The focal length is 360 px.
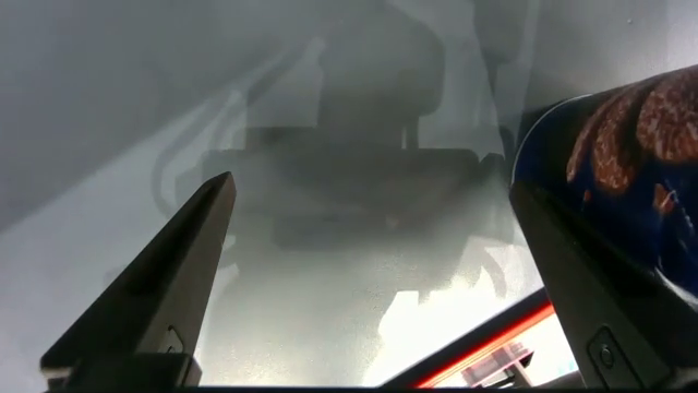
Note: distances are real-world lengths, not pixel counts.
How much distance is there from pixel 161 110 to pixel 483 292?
5.55 inches

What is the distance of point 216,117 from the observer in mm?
131

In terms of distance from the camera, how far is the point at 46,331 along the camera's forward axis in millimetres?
141

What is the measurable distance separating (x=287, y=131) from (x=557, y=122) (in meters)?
0.09

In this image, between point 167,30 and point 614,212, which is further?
point 167,30

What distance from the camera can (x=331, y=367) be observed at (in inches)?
5.63

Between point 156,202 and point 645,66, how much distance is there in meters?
0.19

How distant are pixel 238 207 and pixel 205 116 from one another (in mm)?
36

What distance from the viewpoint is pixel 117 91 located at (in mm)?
130

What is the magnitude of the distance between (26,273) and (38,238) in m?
0.01

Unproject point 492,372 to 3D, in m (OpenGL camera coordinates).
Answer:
(0.060, -0.069, -0.147)

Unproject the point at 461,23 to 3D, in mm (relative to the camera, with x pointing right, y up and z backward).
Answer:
(41, 67, -128)

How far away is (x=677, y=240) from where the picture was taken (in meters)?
0.08

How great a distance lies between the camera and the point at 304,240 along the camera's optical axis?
136mm

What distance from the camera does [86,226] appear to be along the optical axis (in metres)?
0.14

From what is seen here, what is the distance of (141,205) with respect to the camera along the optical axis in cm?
13.5

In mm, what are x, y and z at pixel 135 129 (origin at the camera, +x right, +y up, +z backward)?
(-79, 29, -132)

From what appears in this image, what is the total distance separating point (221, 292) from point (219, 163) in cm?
5.0

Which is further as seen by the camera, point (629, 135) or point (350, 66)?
point (350, 66)

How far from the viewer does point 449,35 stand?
0.13m

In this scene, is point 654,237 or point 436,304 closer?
point 654,237
